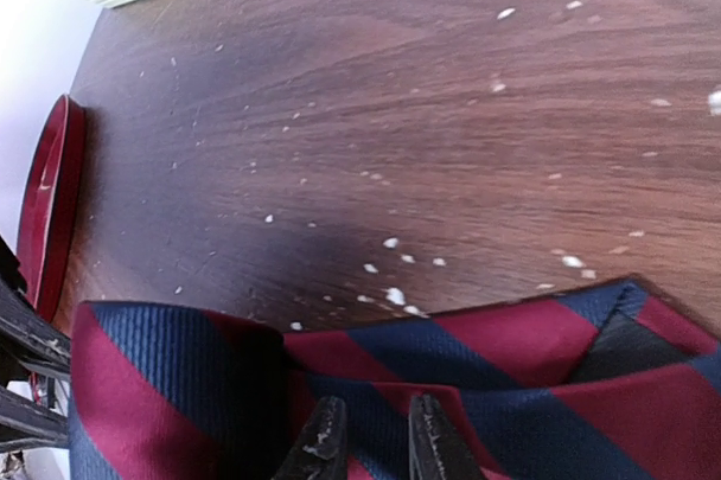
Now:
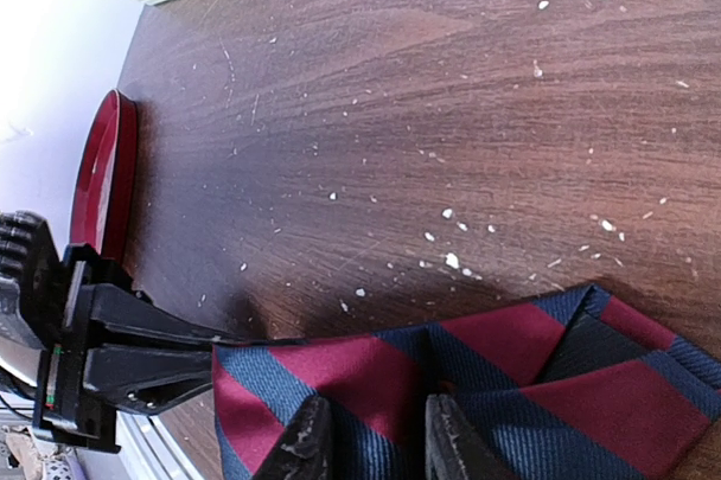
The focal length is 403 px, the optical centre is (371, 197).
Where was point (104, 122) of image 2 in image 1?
[55, 128]
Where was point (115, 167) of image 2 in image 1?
[59, 176]
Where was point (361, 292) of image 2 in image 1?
[297, 325]
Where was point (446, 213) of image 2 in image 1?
[390, 243]
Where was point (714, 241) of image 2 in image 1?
[694, 278]
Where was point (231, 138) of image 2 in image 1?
[172, 150]
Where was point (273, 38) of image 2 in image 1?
[219, 46]
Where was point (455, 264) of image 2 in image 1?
[400, 301]
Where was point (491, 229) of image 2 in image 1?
[440, 262]
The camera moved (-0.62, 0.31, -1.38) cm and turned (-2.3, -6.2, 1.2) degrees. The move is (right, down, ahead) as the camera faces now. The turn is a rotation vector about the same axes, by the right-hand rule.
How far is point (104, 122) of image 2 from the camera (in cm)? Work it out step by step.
In image 1: (55, 128)
Lens distortion: too large to triangulate
Depth: about 50.2 cm
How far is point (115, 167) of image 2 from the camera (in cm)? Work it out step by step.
In image 1: (59, 176)
Lens distortion: too large to triangulate
Depth: about 34.6 cm
